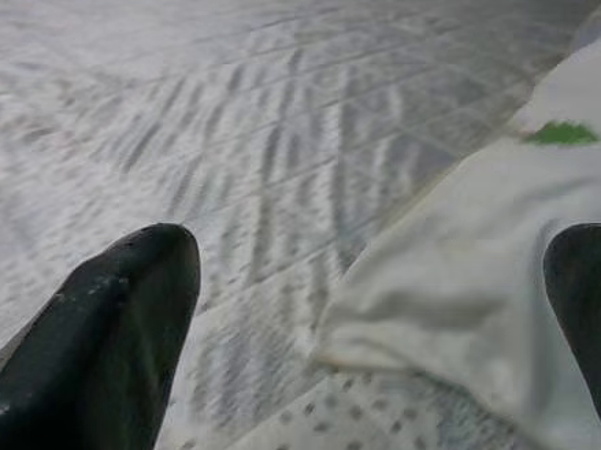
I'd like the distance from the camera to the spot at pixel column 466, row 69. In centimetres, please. 76.2 cm
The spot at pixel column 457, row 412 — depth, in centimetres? 34.1 cm
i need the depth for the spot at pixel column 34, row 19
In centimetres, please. 93.0 cm
